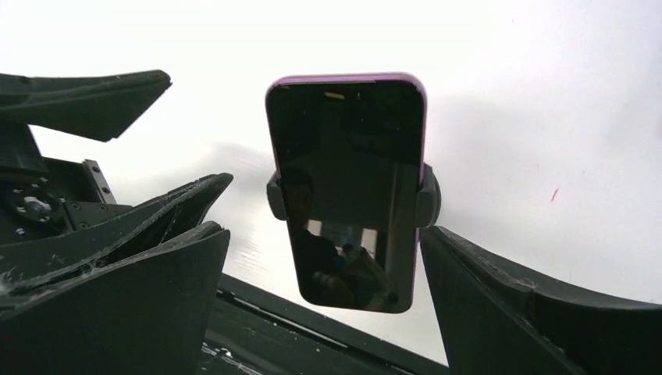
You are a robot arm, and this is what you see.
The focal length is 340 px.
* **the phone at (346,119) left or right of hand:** right
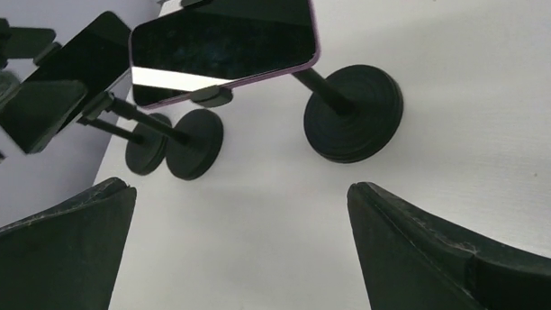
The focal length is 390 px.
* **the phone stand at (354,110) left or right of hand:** right
